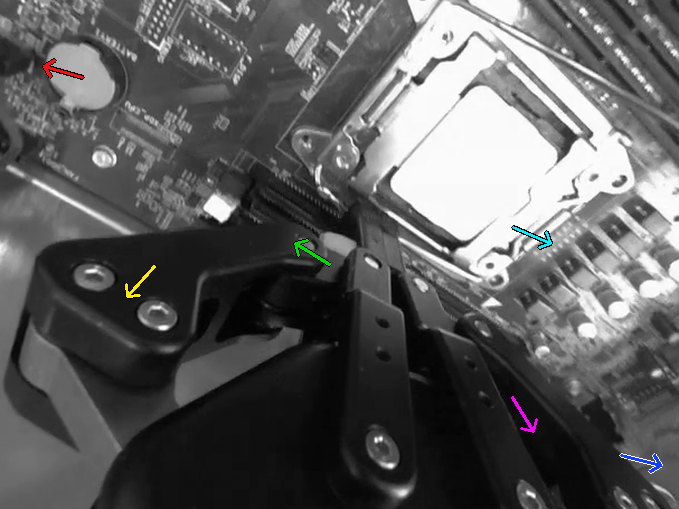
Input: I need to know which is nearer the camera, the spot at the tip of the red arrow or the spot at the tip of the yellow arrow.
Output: The spot at the tip of the yellow arrow
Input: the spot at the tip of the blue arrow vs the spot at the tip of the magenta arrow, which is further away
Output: The spot at the tip of the blue arrow
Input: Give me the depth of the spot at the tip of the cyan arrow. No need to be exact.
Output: 171 millimeters
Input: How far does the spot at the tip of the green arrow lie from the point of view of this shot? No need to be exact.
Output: 113 millimeters
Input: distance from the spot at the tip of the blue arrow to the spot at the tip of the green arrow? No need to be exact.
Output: 208 millimeters
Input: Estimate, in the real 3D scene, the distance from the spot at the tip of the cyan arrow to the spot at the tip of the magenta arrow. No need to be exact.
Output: 92 millimeters
